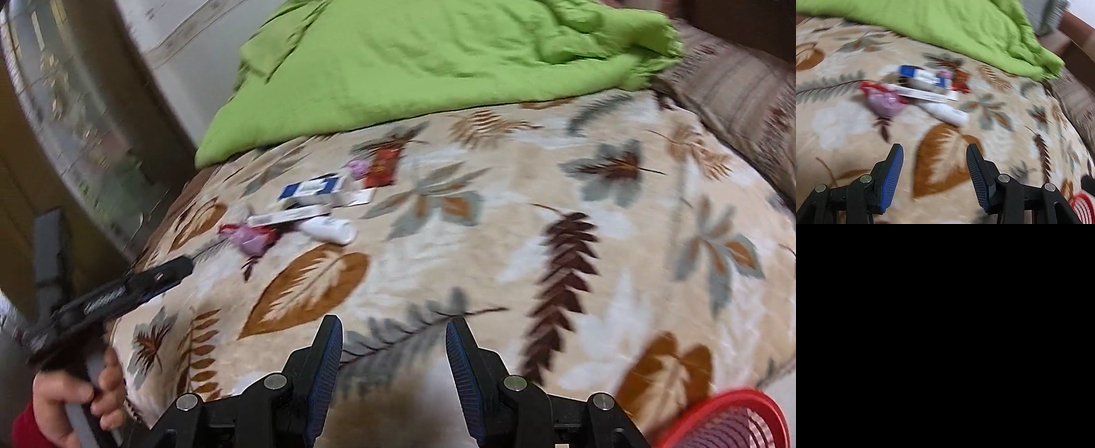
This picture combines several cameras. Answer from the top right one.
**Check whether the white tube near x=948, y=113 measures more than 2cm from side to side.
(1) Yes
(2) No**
(1) Yes

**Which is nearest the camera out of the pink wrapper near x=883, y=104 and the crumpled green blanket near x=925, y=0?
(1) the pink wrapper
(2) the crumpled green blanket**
(1) the pink wrapper

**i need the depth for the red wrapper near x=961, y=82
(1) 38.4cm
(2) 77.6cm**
(1) 38.4cm

